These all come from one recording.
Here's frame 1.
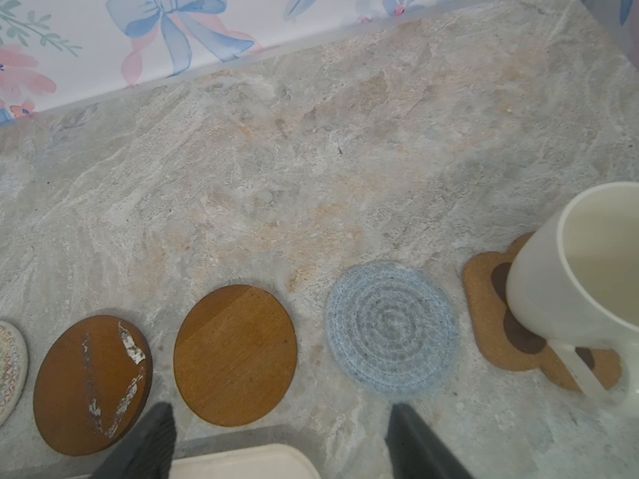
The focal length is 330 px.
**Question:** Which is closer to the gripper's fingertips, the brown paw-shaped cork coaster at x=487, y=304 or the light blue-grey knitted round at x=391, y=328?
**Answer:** The light blue-grey knitted round.

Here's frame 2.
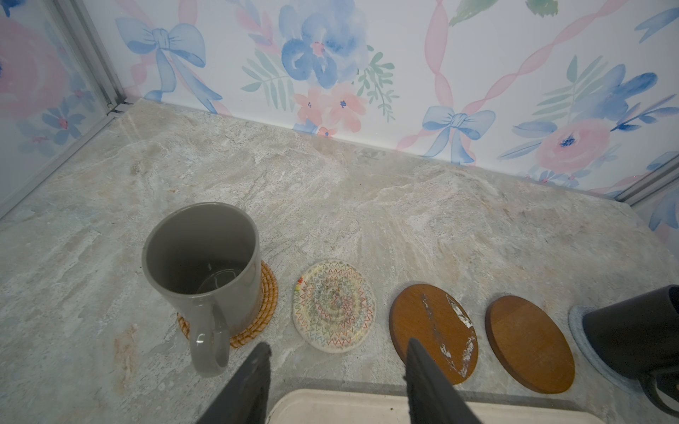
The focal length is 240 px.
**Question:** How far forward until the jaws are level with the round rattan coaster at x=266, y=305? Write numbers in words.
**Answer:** Fifteen centimetres.

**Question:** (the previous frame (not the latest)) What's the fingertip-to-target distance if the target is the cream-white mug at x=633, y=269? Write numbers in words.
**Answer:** Twenty-seven centimetres.

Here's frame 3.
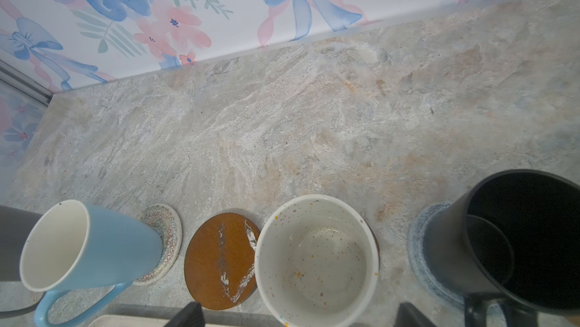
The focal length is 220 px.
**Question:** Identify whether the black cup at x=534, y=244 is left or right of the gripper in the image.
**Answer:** Right.

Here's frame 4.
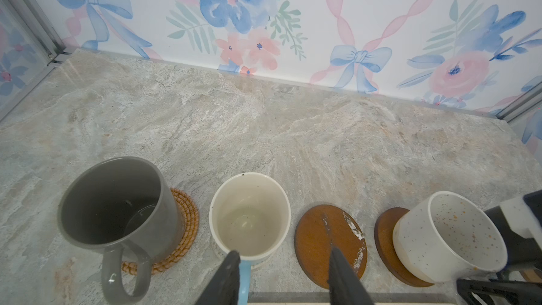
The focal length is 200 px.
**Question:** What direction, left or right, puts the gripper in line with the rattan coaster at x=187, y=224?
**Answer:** Left.

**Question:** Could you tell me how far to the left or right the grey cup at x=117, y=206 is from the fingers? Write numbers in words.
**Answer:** Left nineteen centimetres.

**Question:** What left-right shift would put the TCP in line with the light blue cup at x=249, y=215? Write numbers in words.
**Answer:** Left four centimetres.

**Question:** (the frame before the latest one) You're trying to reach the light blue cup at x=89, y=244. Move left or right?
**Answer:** Left.

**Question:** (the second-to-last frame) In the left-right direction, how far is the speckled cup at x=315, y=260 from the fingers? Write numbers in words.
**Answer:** Right two centimetres.

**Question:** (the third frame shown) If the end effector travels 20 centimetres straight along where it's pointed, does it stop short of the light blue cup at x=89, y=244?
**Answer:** No.

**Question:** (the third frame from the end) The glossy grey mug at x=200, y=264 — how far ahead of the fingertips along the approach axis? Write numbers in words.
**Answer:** Fourteen centimetres.

